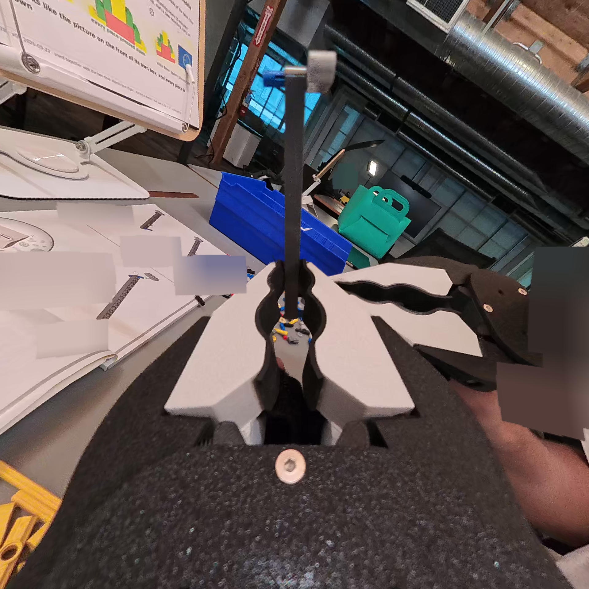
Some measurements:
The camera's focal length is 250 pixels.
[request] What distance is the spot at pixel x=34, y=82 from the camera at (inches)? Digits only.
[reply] 8.7
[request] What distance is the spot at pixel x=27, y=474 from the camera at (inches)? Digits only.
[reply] 5.1
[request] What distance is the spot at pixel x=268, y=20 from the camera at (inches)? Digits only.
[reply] 132.4
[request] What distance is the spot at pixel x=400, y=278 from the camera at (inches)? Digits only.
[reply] 6.2
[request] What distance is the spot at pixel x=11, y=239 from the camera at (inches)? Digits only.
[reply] 8.7
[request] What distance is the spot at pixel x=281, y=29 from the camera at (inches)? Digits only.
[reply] 173.9
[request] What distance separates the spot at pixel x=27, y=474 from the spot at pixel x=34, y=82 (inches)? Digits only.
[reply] 12.3
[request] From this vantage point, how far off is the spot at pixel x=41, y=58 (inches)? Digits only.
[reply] 8.7
